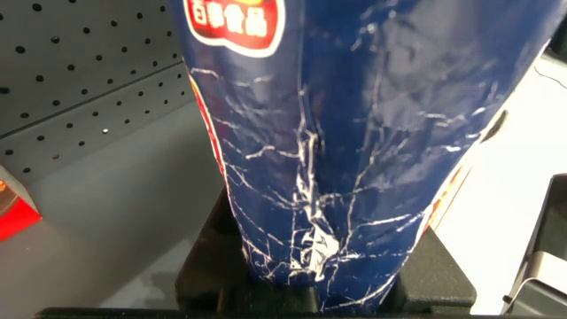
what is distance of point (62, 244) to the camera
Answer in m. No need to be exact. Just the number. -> 0.22
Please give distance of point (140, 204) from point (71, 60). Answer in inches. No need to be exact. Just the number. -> 5
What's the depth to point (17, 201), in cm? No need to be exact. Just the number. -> 22
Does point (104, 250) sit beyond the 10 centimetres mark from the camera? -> Yep.
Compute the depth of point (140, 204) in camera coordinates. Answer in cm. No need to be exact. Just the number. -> 25
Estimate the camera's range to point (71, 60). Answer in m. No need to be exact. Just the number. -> 0.23
